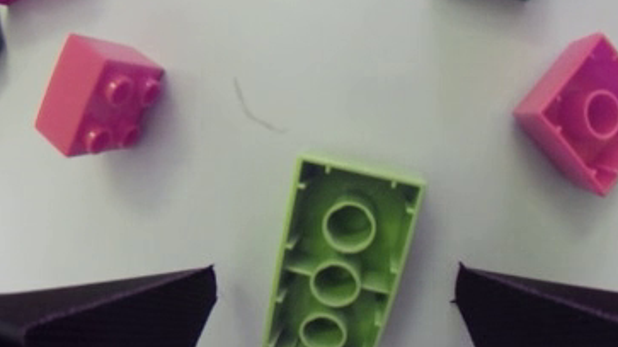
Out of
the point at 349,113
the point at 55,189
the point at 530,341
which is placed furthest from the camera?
the point at 55,189

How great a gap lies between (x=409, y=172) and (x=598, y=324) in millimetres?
71

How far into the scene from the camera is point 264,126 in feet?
0.379

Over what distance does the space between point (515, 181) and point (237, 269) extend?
9.2 centimetres

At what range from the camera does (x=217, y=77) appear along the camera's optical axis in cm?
11.6

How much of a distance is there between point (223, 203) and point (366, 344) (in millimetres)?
61

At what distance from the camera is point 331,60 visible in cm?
10.9

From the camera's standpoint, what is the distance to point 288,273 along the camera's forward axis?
0.100 meters

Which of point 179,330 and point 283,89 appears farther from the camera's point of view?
point 283,89

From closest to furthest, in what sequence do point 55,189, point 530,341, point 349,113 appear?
point 530,341
point 349,113
point 55,189

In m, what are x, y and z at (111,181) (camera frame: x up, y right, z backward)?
(-0.003, -0.072, -0.129)

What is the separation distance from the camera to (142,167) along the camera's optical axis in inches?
4.94

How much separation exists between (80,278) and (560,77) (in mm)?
184

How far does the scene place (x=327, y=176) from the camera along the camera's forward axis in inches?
3.76

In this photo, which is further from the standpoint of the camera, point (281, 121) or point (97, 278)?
point (97, 278)

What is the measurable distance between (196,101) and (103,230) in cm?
6.4

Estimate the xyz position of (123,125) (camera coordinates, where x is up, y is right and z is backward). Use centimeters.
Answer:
(1.5, -5.8, -11.1)

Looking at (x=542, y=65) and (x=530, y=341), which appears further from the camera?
(x=542, y=65)

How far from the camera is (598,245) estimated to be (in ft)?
0.332

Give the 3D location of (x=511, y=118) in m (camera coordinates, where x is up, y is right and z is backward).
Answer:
(0.016, 0.059, -0.102)

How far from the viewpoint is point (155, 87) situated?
0.113m

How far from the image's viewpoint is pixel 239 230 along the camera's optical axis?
122mm

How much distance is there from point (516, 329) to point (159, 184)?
11.4 centimetres
